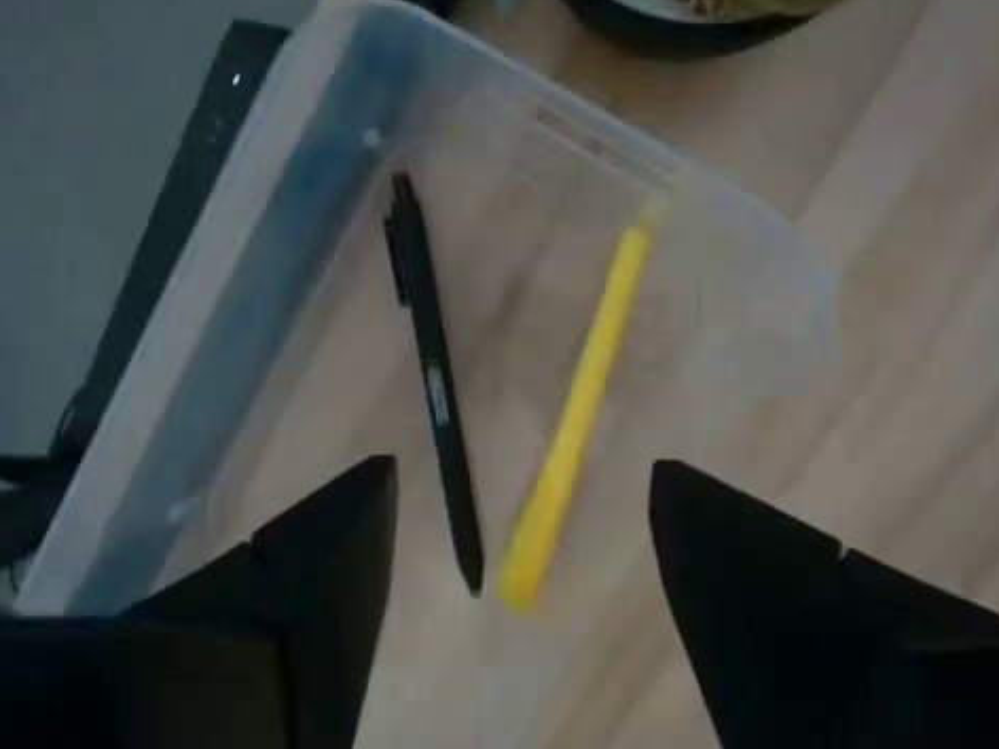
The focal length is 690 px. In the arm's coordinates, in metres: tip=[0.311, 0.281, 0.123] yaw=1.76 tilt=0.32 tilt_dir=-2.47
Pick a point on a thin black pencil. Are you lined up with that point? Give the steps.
Thin black pencil: at (434, 413)
Where the gripper would land: (561, 412)
Gap right in the picture ~ -0.043 m
Gap up in the picture ~ -0.001 m
Picture right, in the arm's axes = (cos(yaw), sin(yaw)) = (cos(1.76), sin(1.76)) = (-0.188, 0.982)
Picture up, in the arm's axes = (-sin(yaw), cos(yaw)) = (-0.982, -0.188)
Move = gap right * picture right + gap up * picture up = -0.043 * (-0.188, 0.982) + (-0.001) * (-0.982, -0.188) = (0.009, -0.042) m
Goal = tip + move = (0.311, 0.281) + (0.009, -0.042) = (0.320, 0.239) m
Distance to move = sqrt(0.009**2 + (-0.042)**2) = 0.043 m
Lined up (within 0.02 m)? 0.043 >= 0.02, so no
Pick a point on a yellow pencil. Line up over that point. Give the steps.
Yellow pencil: at (576, 413)
Where the gripper would land: (561, 412)
Gap right in the picture ~ 0.005 m
Gap up in the picture ~ 0.000 m
Picture right, in the arm's axes = (cos(yaw), sin(yaw)) = (cos(1.76), sin(1.76)) = (-0.188, 0.982)
Picture up, in the arm's axes = (-sin(yaw), cos(yaw)) = (-0.982, -0.188)
Move = gap right * picture right + gap up * picture up = 0.005 * (-0.188, 0.982) + 0.000 * (-0.982, -0.188) = (-0.001, 0.005) m
Goal = tip + move = (0.311, 0.281) + (-0.001, 0.005) = (0.310, 0.286) m
Distance to move = sqrt((-0.001)**2 + 0.005**2) = 0.005 m
Lined up to begin with (within 0.02 m)? 0.005 < 0.02, so yes
